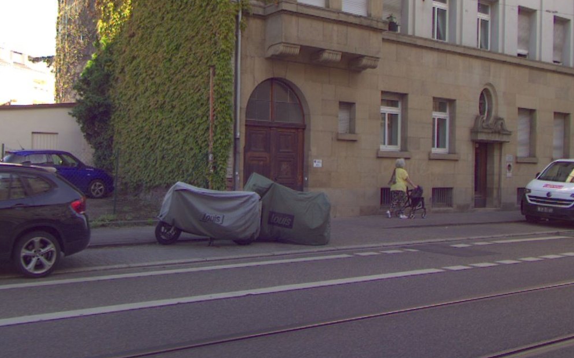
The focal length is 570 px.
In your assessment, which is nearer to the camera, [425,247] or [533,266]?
[533,266]

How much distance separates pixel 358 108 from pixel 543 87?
392 inches

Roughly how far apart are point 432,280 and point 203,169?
24.8 feet

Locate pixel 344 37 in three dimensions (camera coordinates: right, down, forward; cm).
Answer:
(150, -370, 1578)

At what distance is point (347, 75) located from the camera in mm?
16936

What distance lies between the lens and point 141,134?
683 inches

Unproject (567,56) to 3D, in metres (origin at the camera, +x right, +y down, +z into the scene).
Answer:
(11.06, -4.74, 24.72)

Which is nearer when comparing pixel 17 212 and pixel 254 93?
pixel 17 212

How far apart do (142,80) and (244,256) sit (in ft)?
31.2

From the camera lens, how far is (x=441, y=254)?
10.8m

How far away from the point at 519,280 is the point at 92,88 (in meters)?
16.0

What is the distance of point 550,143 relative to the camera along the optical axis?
2449 centimetres

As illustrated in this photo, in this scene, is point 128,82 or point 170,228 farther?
point 128,82

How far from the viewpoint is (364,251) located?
10.7 m

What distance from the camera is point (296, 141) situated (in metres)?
16.1

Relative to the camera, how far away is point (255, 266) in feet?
28.5

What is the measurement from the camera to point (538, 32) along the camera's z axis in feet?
76.4

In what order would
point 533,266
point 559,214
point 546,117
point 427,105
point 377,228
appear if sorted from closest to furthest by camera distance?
point 533,266 → point 377,228 → point 559,214 → point 427,105 → point 546,117

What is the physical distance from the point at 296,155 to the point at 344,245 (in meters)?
5.09

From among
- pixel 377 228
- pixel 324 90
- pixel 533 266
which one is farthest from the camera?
pixel 324 90

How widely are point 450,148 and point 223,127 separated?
927 centimetres

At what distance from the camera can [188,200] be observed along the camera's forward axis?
10543 mm

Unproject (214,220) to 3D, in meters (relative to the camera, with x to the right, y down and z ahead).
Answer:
(-1.38, 0.76, 10.69)
